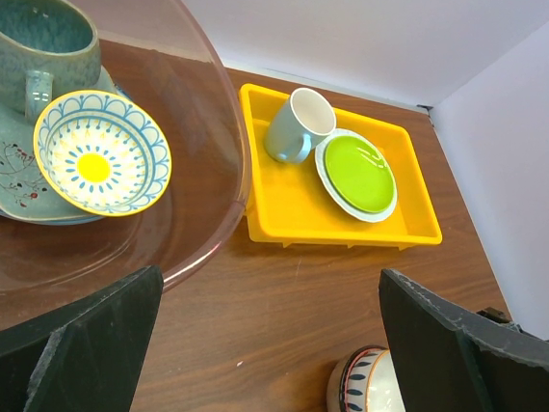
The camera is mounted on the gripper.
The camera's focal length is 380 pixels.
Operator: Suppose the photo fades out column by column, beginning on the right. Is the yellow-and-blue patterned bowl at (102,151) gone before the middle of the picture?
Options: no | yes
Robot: no
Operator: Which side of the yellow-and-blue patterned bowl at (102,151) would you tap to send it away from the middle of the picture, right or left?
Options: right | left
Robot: right
